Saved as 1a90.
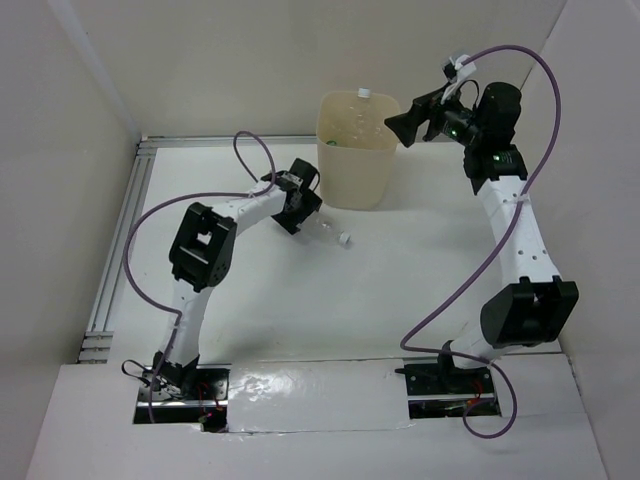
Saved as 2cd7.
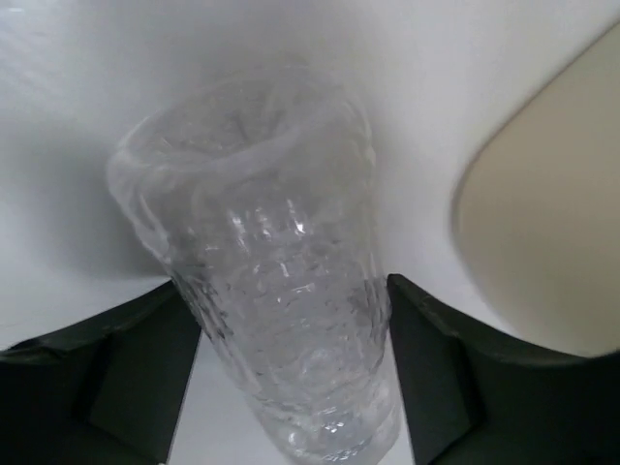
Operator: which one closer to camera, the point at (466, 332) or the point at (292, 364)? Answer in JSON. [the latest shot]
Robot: {"answer": "point at (466, 332)"}
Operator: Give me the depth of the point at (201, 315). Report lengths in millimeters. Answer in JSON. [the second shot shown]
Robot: {"answer_mm": 129}
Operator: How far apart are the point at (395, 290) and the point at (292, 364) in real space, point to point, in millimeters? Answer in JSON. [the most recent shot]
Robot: {"answer_mm": 46}
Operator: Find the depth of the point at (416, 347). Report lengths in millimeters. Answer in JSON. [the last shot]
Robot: {"answer_mm": 104}
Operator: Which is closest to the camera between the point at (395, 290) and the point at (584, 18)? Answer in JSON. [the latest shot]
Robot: {"answer": "point at (395, 290)"}
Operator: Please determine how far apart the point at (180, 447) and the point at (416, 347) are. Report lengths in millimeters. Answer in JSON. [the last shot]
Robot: {"answer_mm": 159}
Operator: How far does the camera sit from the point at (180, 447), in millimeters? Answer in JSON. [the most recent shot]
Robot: {"answer_mm": 200}
